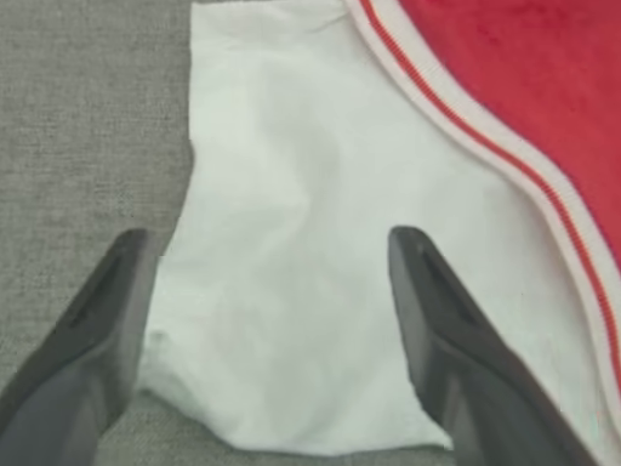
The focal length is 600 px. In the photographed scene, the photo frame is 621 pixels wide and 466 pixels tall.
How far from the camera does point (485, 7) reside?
181 mm

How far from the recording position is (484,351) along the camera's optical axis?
8.1 cm

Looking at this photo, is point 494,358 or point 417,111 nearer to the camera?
point 494,358

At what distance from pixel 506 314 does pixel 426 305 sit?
75mm

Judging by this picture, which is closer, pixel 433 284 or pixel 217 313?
pixel 433 284

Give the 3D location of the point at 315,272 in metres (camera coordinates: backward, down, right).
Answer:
(-0.151, 0.010, 0.001)

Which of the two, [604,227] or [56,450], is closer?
[56,450]

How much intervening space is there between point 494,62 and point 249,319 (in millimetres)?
107

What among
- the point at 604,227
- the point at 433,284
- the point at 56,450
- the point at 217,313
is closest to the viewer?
the point at 56,450

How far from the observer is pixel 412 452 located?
0.145m

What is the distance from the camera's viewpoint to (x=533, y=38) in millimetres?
183

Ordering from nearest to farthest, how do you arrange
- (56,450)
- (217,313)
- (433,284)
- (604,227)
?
(56,450) → (433,284) → (217,313) → (604,227)

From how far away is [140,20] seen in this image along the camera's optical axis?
0.179 metres

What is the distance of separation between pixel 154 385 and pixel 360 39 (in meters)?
0.118

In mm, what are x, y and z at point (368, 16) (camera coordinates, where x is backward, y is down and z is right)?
(-180, -66, 17)

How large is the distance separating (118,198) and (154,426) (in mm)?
59

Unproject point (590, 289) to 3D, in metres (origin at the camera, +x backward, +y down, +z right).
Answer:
(-0.155, 0.014, 0.069)

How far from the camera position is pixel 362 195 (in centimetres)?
16.2

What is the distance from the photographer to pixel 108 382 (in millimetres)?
78

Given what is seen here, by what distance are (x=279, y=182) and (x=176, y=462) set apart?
2.91 inches

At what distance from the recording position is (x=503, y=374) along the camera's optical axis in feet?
0.256

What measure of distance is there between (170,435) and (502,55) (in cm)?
14.2

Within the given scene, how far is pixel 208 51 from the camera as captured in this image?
0.169 metres
